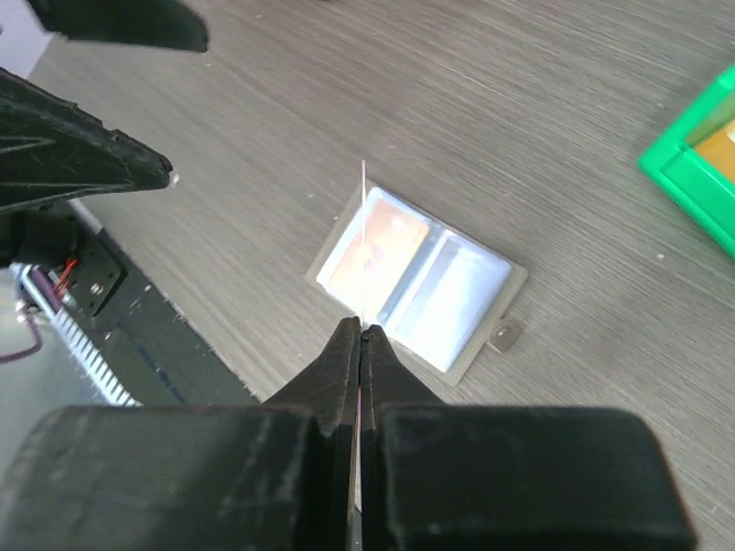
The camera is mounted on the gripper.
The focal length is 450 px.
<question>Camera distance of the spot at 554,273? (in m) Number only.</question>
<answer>0.326</answer>
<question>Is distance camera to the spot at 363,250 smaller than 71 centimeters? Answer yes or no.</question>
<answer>Yes.</answer>
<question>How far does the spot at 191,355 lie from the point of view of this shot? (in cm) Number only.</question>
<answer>43.8</answer>
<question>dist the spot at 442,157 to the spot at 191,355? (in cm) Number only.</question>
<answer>30.0</answer>
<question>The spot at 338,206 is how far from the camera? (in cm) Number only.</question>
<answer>39.8</answer>
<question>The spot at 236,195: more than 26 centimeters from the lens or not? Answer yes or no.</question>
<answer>Yes.</answer>
